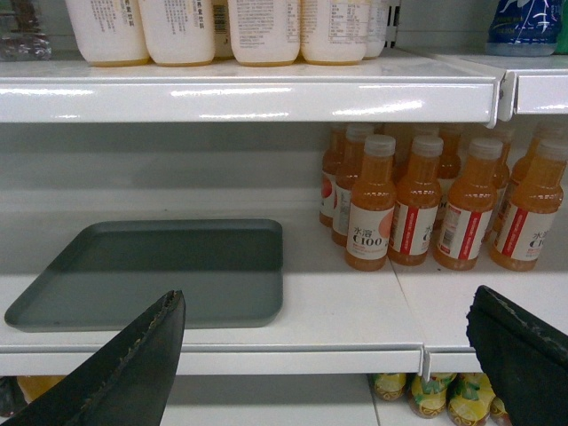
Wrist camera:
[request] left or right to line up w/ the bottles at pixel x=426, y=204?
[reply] right
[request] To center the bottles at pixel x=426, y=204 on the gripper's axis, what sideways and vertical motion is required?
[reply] right 17.1 cm, then down 16.3 cm
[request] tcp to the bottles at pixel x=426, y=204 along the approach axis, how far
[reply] about 36.8 cm
